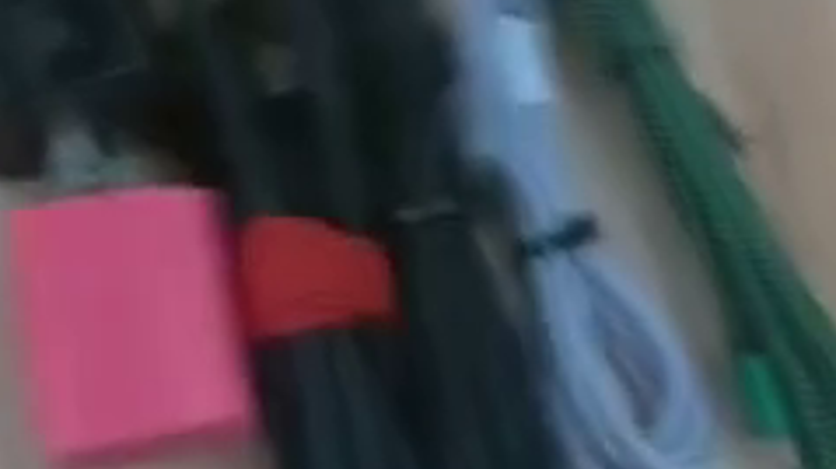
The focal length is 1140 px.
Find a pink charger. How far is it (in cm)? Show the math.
Position in the image: (138, 390)
Endpoints: (109, 194), (148, 450)
Apparent span = √((148 - 109)² + (450 - 194)²) = 259 px
Actual span ≈ 4.0 cm
Depth = focal length · actual span / apparent span = 1140 · 4.0 / 259 = 17.6 cm
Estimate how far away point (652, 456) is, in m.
0.22
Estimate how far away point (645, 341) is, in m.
0.22
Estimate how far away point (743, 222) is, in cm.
22.7
